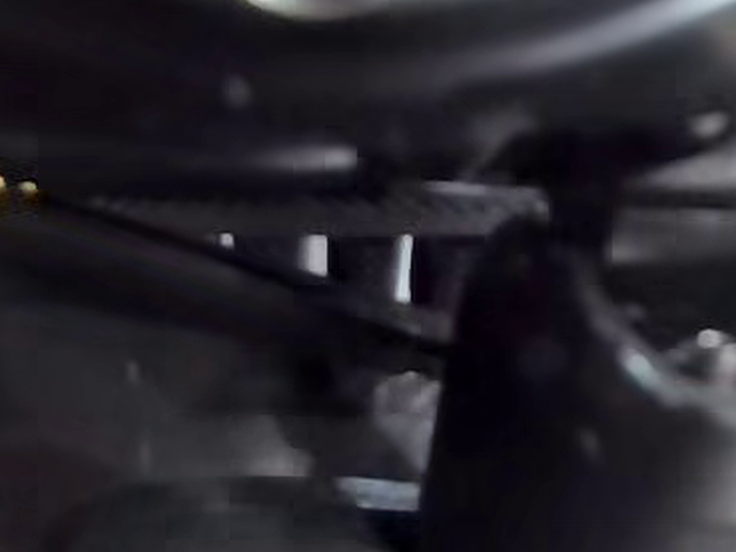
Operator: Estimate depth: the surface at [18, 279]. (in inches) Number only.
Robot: 2.8
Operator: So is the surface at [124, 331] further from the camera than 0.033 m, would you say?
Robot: yes
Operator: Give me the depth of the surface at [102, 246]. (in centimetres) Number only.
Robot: 7.0
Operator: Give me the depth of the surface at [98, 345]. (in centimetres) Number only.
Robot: 7.5
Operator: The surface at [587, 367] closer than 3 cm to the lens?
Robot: no
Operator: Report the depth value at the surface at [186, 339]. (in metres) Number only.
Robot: 0.077
